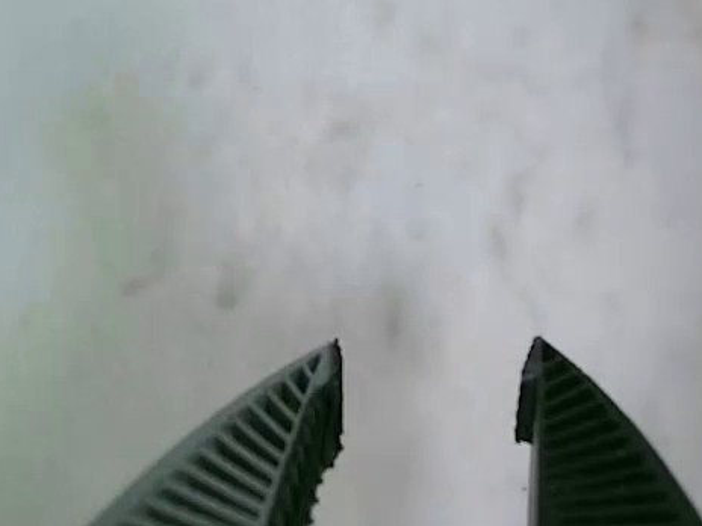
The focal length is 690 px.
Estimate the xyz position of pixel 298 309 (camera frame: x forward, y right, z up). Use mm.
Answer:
(152, -12, -10)

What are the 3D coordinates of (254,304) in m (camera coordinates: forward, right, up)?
(0.155, -0.022, -0.009)

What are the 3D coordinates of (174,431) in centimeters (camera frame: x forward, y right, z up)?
(15.7, -3.9, -3.8)

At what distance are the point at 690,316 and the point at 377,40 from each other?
88 millimetres

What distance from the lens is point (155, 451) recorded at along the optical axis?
0.158 meters

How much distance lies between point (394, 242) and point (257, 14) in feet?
0.207

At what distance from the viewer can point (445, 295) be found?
0.477 feet

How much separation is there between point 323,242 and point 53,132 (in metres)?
0.074

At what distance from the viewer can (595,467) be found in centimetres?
9.5

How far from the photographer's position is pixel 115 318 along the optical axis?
0.534 ft

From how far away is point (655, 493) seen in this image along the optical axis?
0.091 metres

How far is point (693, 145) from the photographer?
13.7 cm

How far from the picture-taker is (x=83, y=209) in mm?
166

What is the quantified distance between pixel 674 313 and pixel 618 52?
0.055 metres

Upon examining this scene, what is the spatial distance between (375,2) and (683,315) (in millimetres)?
93

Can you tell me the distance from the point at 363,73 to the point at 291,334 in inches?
2.39

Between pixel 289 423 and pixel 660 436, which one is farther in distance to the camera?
pixel 660 436

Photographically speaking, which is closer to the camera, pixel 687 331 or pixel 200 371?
pixel 687 331

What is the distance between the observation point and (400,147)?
0.150 meters

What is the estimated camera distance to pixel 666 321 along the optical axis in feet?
0.447

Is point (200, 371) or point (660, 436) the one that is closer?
point (660, 436)

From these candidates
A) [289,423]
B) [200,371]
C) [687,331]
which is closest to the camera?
[289,423]

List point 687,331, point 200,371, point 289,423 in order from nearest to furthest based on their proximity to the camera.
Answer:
point 289,423, point 687,331, point 200,371
